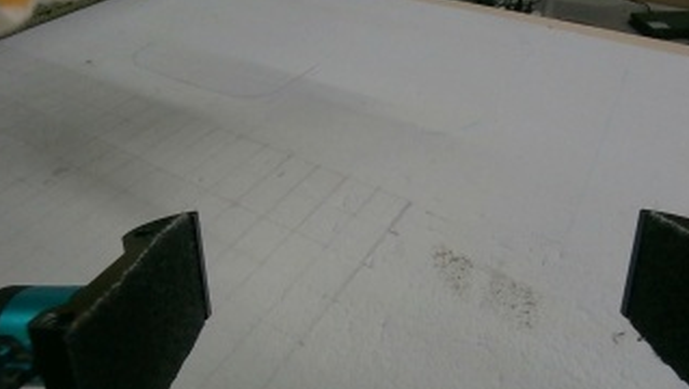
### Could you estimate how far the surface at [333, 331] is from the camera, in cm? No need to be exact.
about 19 cm

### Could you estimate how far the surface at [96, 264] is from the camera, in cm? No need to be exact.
about 22 cm

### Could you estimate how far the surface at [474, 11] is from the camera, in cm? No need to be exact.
about 43 cm

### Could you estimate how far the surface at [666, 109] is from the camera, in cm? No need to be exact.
about 30 cm

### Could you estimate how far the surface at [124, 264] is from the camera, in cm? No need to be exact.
about 7 cm

